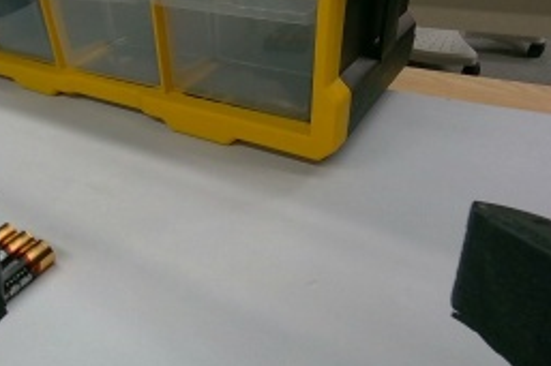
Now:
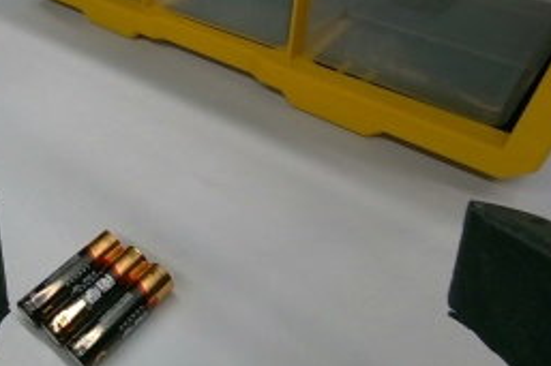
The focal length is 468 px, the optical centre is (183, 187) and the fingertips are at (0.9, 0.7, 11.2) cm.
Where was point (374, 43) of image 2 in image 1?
[232, 76]
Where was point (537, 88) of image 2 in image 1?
[313, 86]
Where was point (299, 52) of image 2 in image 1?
[171, 87]
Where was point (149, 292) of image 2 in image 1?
[33, 260]
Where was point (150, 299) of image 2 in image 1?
[35, 266]
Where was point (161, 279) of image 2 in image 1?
[44, 251]
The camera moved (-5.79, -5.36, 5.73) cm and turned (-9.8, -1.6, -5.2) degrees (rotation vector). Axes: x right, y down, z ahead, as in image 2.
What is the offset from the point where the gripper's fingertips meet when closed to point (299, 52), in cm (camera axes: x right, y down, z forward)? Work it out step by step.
In image 1: (171, 87)
Lens distortion: small
Corrected for the turn = (171, 87) rotated by (9.8, 1.6, 5.2) degrees = (197, -1)
Disparity in x = 197 - 299 = -102 px
Pixels from centre = 197 - 183 = 14 px
Depth = (focal length · move right - pixels from centre · move ahead) / disparity = (468 · (-5.79) - 14 · 5.73) / (-102) = (-2709.72 - 80.22) / (-102) = -2789.94 / (-102) = 27.4 cm
Right of the camera = (x - centre x) · depth / focal length = (299 - 183) · 27.4 / 468 = 6.8 cm
Down from the camera = (y - centre y) · depth / focal length = (52 - 187) · 27.4 / 468 = -7.9 cm
Offset = (right, down, depth) - fingertips = (6.8, -7.9, 27.4) - (0.9, 0.7, 11.2) = (5.9, -8.6, 16.2) cm
Between the fingers? no
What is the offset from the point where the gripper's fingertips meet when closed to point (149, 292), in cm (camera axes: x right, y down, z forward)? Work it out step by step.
In image 1: (33, 260)
Lens distortion: small
Corrected for the turn = (33, 260) rotated by (9.8, 1.6, 5.2) degrees = (46, 166)
Disparity in y = 166 - 292 = -126 px
Pixels from centre = 166 - 187 = -21 px
Depth = (focal length · move down - pixels from centre · move ahead) / disparity = (468 · (-5.36) - (-21) · 5.73) / (-126) = (-2508.48 - (-120.33)) / (-126) = -2388.15 / (-126) = 19.0 cm
Right of the camera = (x - centre x) · depth / focal length = (149 - 183) · 19.0 / 468 = -1.4 cm
Down from the camera = (y - centre y) · depth / focal length = (292 - 187) · 19.0 / 468 = 4.3 cm
Offset = (right, down, depth) - fingertips = (-1.4, 4.3, 19.0) - (0.9, 0.7, 11.2) = (-2.3, 3.6, 7.8) cm
Between the fingers? no
